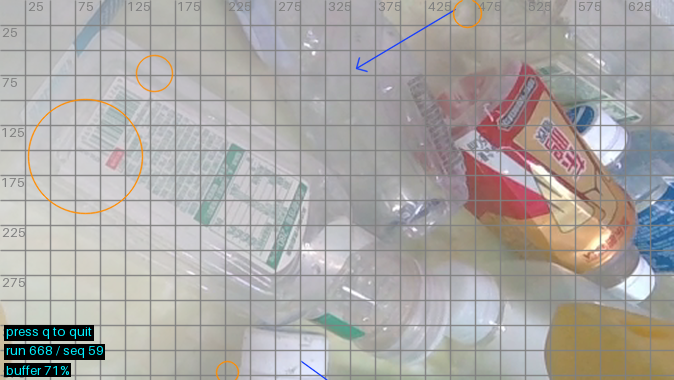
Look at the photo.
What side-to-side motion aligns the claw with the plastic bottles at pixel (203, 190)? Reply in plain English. Looks like 2.2 cm to the left.
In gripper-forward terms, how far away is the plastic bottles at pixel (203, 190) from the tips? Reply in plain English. About 6.2 cm.
